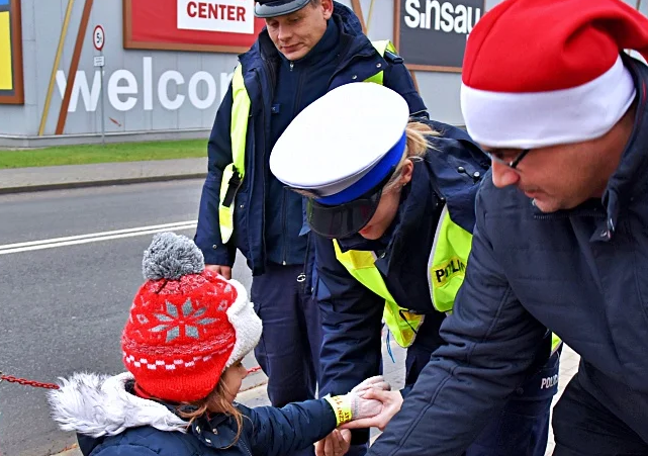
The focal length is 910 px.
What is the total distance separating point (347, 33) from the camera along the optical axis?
12.1 feet

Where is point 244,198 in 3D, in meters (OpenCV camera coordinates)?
(-0.33, -0.12, 3.76)

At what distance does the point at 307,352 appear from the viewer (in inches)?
149

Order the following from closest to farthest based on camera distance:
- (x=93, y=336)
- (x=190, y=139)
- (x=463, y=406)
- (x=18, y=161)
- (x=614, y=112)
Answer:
(x=614, y=112), (x=463, y=406), (x=93, y=336), (x=18, y=161), (x=190, y=139)

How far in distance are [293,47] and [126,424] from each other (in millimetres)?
1906

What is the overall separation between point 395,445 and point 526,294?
522 mm

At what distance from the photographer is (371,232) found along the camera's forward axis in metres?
2.61

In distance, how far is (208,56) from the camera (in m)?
24.5

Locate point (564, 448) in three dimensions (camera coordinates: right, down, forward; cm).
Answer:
(60, 55, 226)

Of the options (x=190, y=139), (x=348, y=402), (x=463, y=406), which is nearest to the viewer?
(x=463, y=406)

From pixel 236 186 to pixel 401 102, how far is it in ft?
4.25

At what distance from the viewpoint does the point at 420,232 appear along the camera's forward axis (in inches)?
102

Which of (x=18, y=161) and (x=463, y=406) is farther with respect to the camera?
(x=18, y=161)

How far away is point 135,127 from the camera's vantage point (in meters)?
23.4

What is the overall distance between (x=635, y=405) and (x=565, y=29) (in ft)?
2.81

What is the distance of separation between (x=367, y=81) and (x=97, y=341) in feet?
12.2

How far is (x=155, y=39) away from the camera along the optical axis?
23.0 m

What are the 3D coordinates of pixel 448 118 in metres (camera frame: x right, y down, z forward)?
(4.45, -3.90, 32.84)

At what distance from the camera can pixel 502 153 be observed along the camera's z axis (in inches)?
71.3

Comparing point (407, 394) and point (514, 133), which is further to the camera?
point (407, 394)

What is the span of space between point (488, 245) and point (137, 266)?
7270 mm

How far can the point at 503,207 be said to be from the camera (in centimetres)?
208
